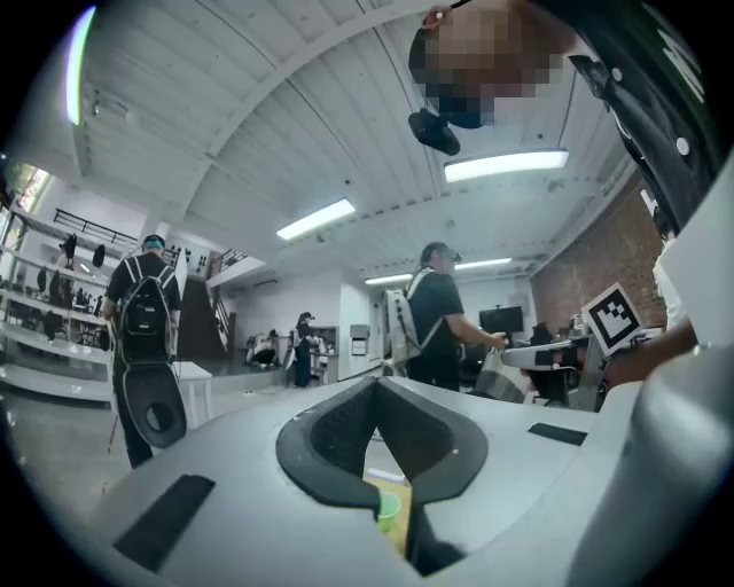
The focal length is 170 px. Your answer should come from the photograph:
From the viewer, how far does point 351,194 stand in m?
2.070

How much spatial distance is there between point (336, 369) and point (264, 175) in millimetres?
3674

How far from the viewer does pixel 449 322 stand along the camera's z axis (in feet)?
2.983

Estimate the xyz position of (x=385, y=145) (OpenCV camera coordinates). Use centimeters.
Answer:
(13.0, -142.8, 139.7)

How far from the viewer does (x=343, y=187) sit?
195.1cm

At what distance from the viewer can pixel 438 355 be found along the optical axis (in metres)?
0.905

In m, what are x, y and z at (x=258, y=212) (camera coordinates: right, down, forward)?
(-1.733, -1.191, 2.229)

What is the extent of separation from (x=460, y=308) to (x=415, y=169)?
5.424ft

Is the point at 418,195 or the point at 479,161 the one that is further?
the point at 418,195

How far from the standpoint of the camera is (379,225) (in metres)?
2.460

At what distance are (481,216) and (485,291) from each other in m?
2.916

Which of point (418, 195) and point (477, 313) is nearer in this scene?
point (418, 195)

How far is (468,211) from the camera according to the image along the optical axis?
7.657 feet

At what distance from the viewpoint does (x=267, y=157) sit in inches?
54.99

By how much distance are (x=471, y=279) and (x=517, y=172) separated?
3.654 meters

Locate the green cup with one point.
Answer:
(388, 507)

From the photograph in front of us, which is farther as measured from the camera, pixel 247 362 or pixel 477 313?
pixel 477 313

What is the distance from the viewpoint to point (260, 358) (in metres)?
3.568
